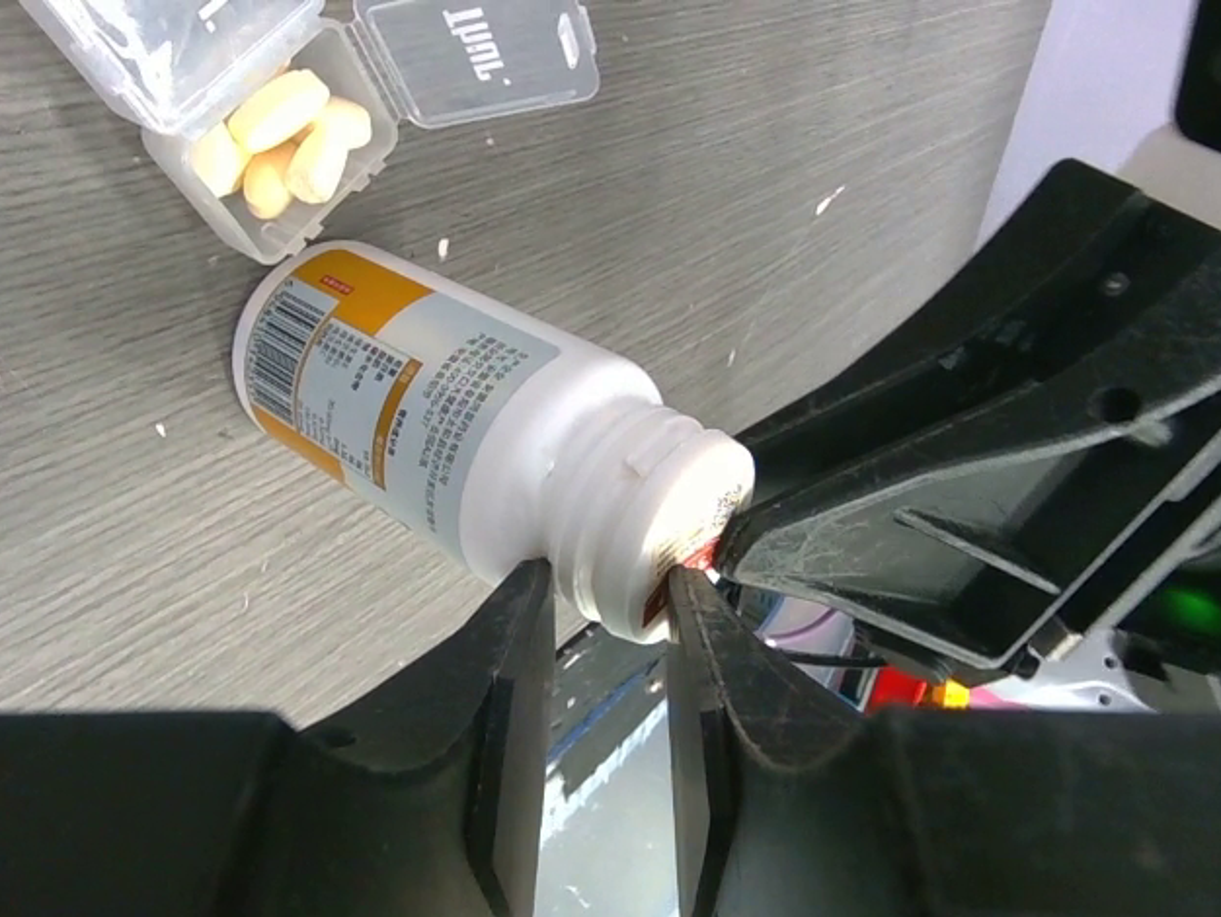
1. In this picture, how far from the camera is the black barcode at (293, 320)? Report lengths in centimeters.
around 16.6 cm
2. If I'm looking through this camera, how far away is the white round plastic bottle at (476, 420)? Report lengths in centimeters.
around 14.2 cm
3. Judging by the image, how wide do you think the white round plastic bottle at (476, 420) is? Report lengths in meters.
around 0.044 m
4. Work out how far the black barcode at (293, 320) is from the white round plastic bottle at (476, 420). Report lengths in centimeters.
around 5.1 cm
